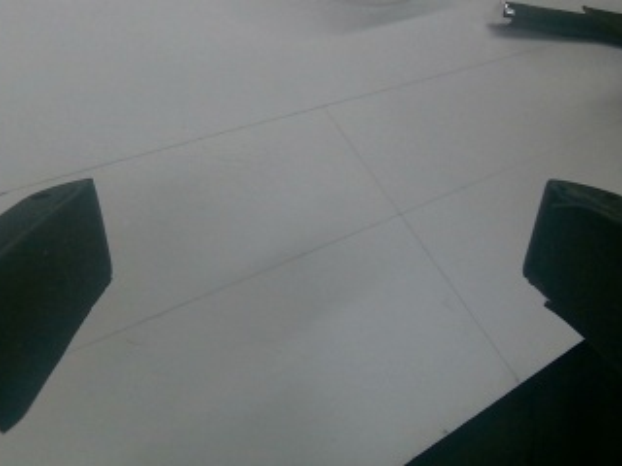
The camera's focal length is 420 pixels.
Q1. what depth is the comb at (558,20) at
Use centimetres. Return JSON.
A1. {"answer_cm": 38.4}

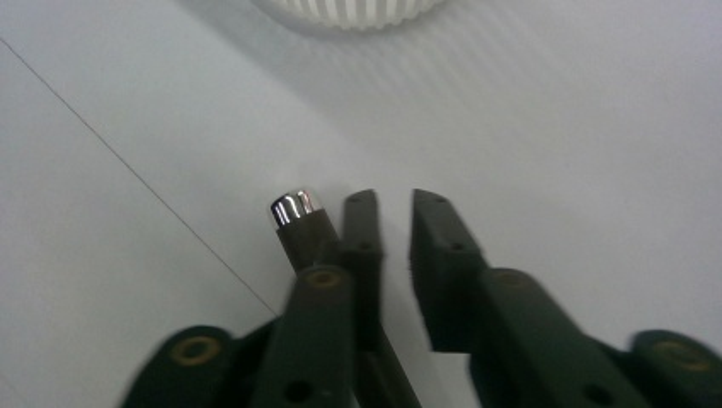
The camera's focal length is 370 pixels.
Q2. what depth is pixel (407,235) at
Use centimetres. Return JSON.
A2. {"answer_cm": 14.2}

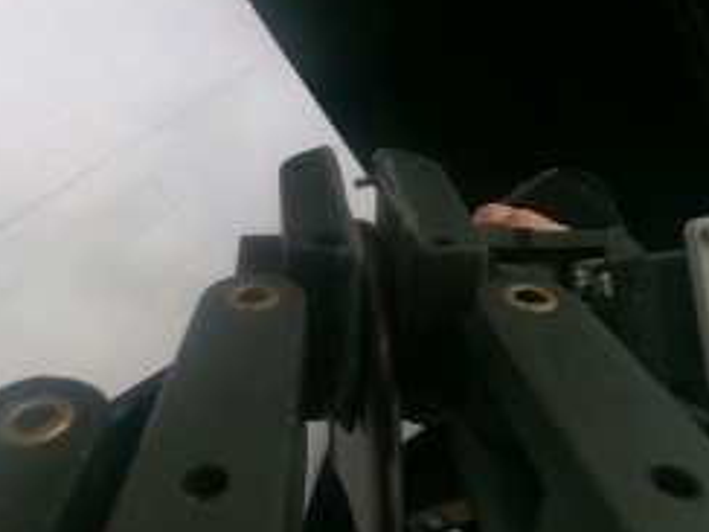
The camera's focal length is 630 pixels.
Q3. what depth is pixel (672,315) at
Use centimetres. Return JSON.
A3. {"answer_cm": 22.2}

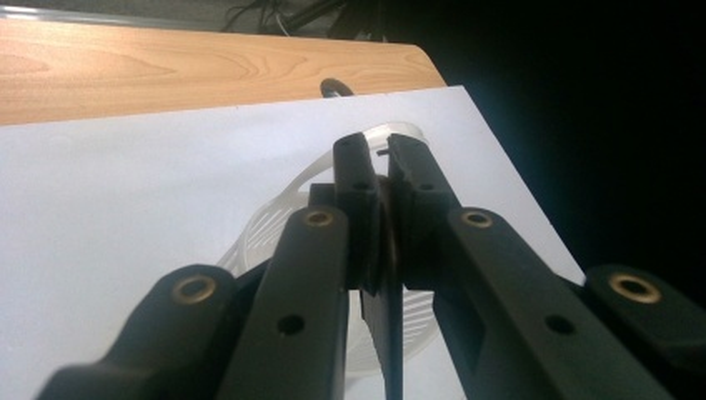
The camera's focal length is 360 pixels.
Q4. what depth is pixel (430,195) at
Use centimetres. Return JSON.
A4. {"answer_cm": 8.5}

